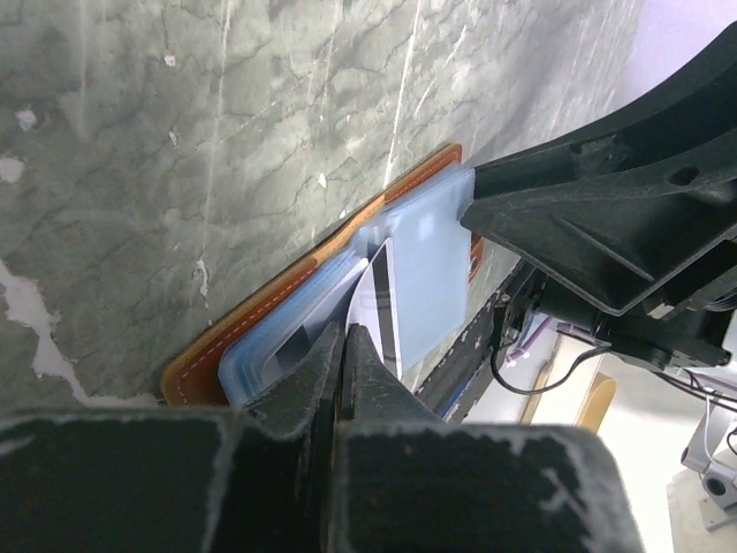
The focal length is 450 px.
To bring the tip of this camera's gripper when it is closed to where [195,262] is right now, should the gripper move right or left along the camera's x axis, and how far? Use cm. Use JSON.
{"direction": "left", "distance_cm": 4.4}

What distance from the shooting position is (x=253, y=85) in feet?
0.355

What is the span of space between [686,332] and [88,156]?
0.400m

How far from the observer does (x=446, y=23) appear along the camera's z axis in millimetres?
168

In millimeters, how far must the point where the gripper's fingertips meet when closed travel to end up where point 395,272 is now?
38

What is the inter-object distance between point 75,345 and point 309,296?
0.065 metres

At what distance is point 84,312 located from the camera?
0.093 m

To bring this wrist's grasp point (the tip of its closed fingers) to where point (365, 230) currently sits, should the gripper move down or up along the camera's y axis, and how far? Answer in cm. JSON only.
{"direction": "up", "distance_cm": 3.6}

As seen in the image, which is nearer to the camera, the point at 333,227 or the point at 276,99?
the point at 276,99

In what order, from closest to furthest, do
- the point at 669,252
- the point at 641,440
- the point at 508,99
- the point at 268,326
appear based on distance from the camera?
the point at 268,326 → the point at 669,252 → the point at 508,99 → the point at 641,440

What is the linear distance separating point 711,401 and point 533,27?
2.216 feet

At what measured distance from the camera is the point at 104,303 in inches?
3.76

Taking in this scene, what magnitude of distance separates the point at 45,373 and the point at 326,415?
6.0cm

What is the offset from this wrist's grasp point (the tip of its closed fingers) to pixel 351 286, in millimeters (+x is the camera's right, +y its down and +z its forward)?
(-7, -16, 7)

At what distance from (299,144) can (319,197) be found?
0.020 metres

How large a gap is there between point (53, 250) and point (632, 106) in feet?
0.686

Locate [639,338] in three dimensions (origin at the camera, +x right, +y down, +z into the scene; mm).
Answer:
(216, 46, 354)

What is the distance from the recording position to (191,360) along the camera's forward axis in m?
0.117

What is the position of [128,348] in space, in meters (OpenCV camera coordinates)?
(-0.055, 0.016, 0.104)

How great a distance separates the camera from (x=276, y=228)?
0.131 metres

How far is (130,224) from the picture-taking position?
9.4 centimetres

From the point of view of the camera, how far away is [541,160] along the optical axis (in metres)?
0.196

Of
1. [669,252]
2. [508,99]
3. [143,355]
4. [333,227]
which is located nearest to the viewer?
[143,355]

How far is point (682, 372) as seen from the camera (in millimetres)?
671

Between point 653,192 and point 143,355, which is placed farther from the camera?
point 653,192

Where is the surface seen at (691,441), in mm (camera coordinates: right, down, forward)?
(525, 263, 723)

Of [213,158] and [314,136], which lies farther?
[314,136]
